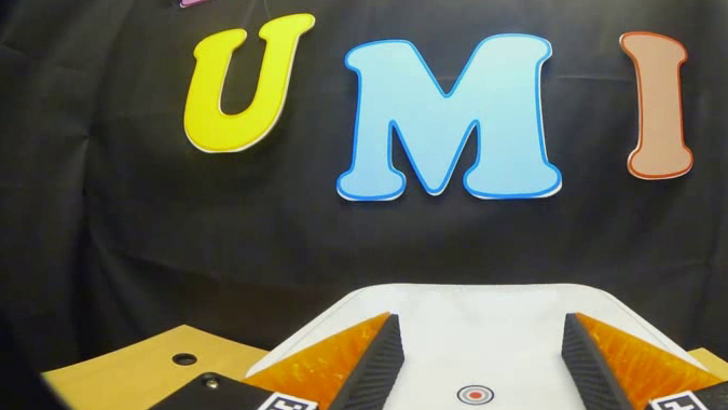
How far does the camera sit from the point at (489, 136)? ~0.455 metres
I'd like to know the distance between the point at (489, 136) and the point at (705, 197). ~0.416 metres
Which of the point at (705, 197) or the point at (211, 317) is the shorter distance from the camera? the point at (705, 197)
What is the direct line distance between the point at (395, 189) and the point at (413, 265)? ~0.134 metres
